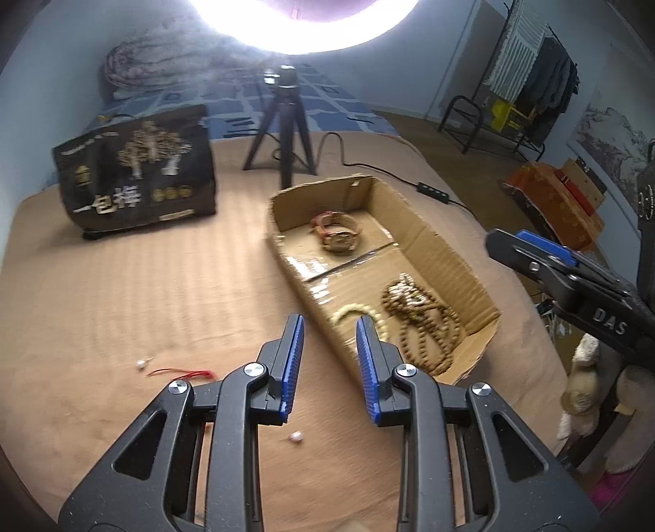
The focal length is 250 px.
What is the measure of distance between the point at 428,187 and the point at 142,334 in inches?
20.39

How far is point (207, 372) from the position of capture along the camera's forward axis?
0.203 m

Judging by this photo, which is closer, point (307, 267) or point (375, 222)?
point (307, 267)

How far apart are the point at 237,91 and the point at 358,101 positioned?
0.433 metres

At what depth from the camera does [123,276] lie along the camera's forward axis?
23.6 centimetres

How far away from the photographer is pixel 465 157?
5.062ft

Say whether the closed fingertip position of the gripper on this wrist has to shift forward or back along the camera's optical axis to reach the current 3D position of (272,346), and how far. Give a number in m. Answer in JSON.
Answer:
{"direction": "back", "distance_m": 0.036}

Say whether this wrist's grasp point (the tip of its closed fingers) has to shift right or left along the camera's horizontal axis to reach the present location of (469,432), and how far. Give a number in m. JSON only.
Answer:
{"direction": "right", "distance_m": 0.044}

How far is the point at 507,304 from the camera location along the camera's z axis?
1.099ft

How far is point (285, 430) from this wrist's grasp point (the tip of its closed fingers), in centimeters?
14.1

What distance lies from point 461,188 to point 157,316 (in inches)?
57.18

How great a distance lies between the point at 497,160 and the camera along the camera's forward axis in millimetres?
1784

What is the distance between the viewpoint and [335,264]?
305 millimetres

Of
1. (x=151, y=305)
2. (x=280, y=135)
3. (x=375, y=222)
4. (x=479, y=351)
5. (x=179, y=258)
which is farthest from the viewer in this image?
(x=375, y=222)

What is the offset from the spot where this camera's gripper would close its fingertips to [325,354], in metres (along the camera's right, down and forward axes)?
(-0.003, 0.062, 0.111)

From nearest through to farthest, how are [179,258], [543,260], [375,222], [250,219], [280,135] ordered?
1. [543,260]
2. [179,258]
3. [280,135]
4. [250,219]
5. [375,222]

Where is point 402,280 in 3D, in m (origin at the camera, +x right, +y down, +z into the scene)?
(0.093, 0.027, 0.307)

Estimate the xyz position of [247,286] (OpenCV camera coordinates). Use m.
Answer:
(-0.090, 0.031, 0.270)

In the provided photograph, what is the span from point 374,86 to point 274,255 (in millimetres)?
1792

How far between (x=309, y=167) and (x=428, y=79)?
1.901m

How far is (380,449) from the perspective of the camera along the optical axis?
0.625 feet

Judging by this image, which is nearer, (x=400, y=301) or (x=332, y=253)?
(x=400, y=301)

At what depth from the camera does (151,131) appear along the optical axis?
0.210 meters

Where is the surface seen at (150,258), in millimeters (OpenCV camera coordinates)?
(-223, -1, 261)

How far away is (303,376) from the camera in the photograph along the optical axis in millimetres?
225

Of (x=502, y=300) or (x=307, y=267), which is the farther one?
(x=502, y=300)

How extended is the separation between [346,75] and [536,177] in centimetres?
142.6
